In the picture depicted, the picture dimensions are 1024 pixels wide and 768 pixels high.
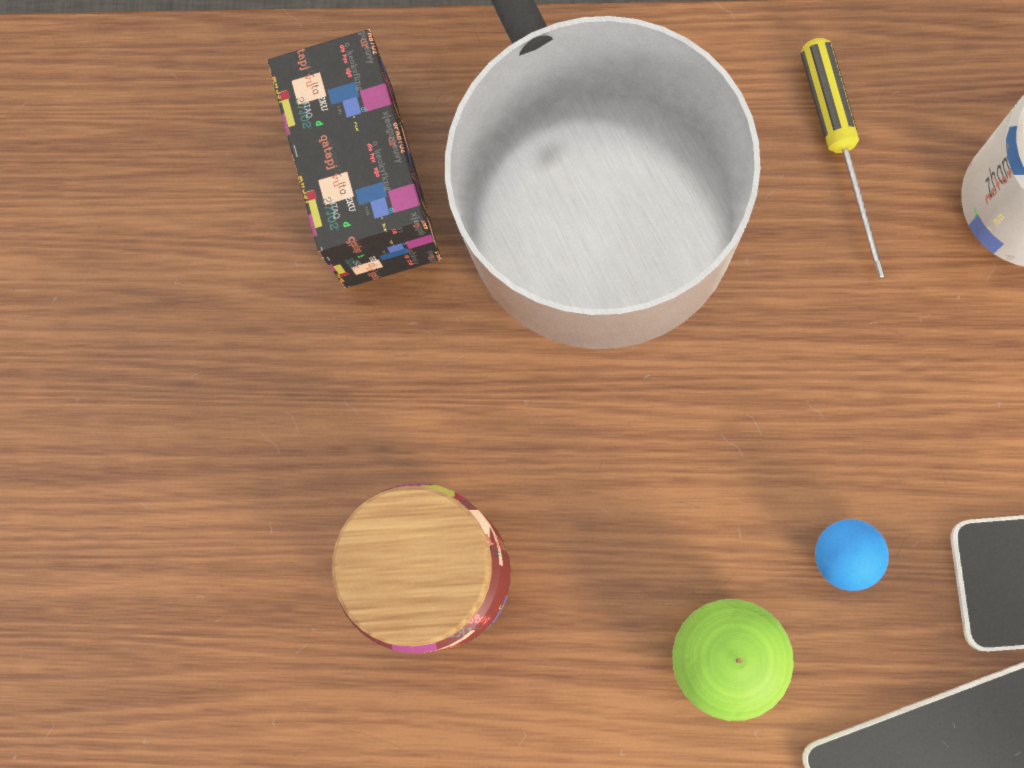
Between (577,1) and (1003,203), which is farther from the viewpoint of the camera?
(577,1)

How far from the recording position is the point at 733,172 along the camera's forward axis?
748 millimetres

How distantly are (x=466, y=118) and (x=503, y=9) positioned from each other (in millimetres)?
63

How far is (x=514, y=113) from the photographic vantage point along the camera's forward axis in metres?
0.77

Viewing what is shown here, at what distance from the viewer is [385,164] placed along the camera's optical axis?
710 millimetres

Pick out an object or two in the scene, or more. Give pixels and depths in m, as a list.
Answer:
- ball (851, 554): 0.690 m
- screwdriver (836, 117): 0.759 m

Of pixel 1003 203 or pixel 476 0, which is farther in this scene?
pixel 476 0

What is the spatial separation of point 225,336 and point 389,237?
13.6cm

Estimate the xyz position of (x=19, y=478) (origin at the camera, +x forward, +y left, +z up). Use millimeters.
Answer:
(772, 300, -57)

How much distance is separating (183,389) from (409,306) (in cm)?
14.7

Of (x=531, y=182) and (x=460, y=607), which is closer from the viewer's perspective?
(x=460, y=607)

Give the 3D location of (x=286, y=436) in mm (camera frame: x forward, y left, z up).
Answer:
(765, 136, -32)

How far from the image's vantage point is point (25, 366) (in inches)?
30.92

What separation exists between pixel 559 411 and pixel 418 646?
0.584 feet

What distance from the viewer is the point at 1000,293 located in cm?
75.2

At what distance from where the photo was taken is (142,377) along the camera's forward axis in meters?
0.78

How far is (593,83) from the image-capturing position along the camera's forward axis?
774 mm

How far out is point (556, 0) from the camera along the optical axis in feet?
5.32
